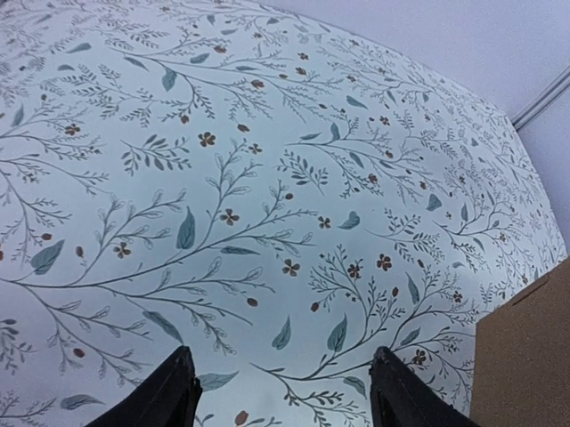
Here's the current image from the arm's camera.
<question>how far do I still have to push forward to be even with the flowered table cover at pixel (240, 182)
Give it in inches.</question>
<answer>7.1 inches</answer>
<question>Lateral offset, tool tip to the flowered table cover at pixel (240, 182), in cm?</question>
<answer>left by 3.6 centimeters</answer>
